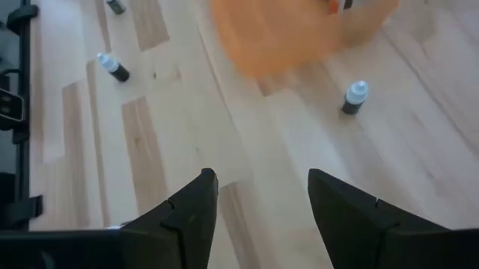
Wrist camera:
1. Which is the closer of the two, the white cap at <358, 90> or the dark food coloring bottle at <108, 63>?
the white cap
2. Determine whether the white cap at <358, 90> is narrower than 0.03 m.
yep
